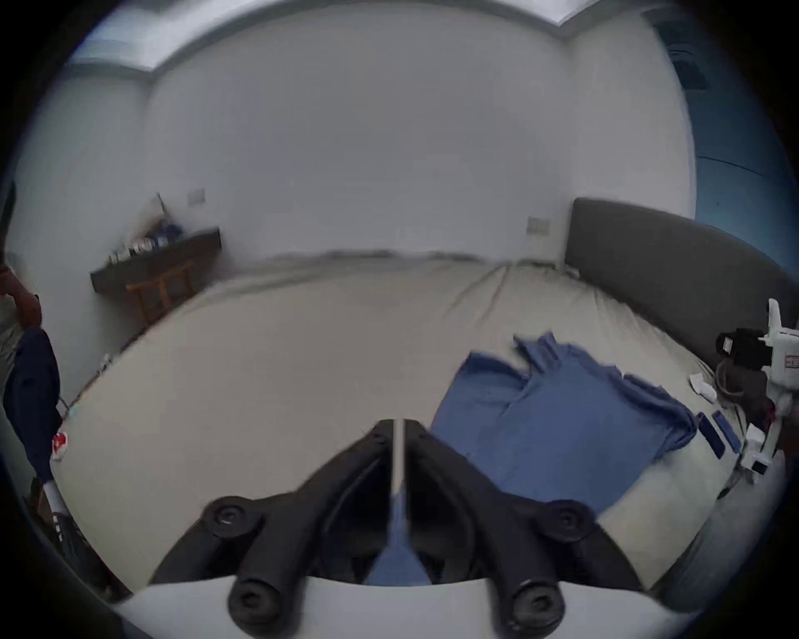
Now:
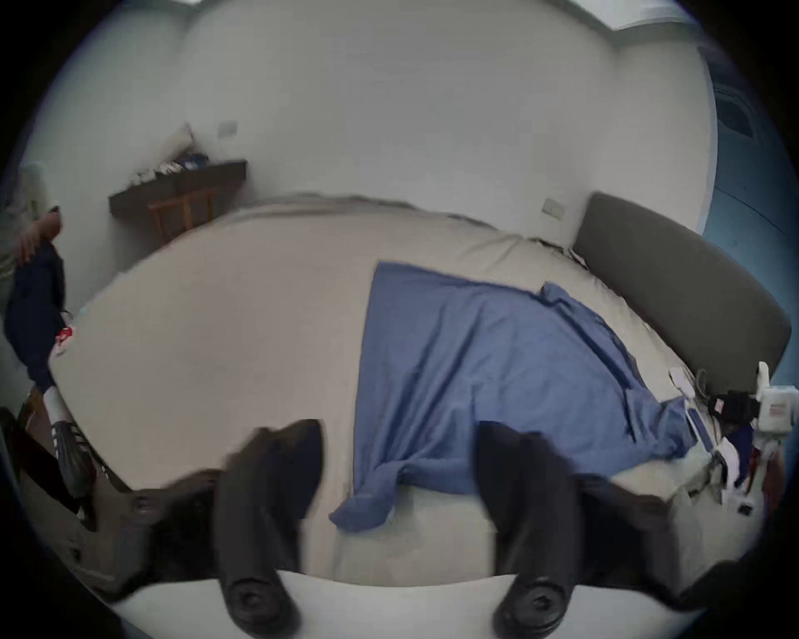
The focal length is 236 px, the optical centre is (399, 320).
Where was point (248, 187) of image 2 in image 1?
[224, 255]
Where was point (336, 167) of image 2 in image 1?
[308, 225]
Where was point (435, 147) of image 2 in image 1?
[406, 187]
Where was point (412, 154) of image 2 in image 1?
[383, 198]
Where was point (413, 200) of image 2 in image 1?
[394, 246]
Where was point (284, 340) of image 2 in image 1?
[260, 476]
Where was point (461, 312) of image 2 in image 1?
[457, 400]
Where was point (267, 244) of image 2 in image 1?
[239, 334]
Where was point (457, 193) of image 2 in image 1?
[436, 231]
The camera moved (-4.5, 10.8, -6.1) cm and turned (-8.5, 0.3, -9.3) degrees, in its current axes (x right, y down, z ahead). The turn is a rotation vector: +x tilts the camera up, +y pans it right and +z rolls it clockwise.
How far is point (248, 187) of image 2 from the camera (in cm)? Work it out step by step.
In image 1: (224, 255)
Lens distortion: too large to triangulate
Depth ~ 120.4 cm
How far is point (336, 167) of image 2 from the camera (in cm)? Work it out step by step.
In image 1: (308, 225)
Lens distortion: too large to triangulate
Depth ~ 116.4 cm
